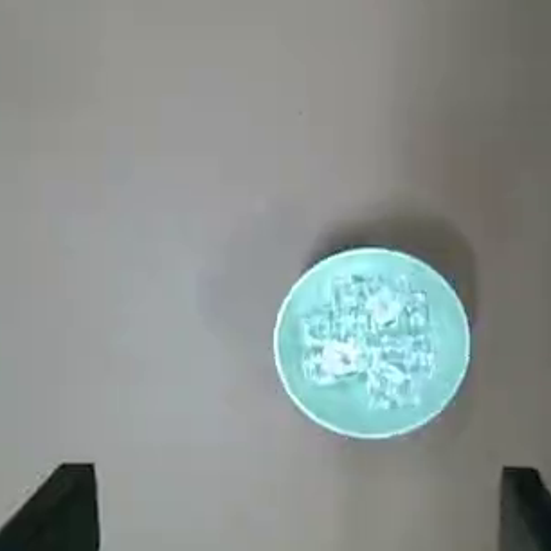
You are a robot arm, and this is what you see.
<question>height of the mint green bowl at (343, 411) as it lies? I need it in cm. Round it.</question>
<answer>Roughly 4 cm.</answer>
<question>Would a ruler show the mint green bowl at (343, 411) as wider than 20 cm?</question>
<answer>No.</answer>
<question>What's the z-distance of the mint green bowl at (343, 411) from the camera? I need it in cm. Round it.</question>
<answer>Roughly 51 cm.</answer>
